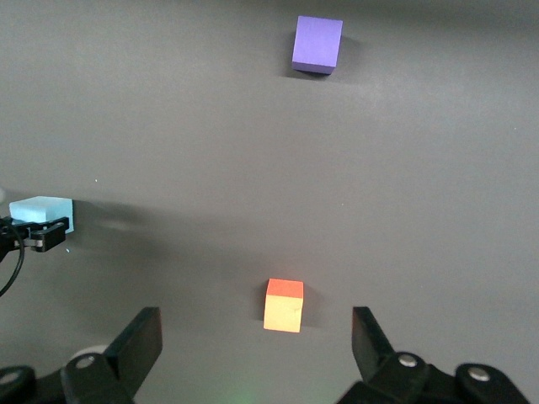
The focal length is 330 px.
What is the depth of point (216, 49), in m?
0.509
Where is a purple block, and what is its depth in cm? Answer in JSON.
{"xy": [317, 44], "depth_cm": 44.5}
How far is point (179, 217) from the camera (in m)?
0.569
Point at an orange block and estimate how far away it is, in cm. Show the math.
Pixel: (283, 305)
Edge pixels: (280, 331), (286, 280)
Size in the image = sqrt((286 - 280)**2 + (331 - 280)**2) = 51 px
Real size ~ 8.4 cm
Distance = focal length * real size / size in the image = 330 * 8.4 / 51 = 54.4 cm
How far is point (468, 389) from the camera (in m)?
0.091
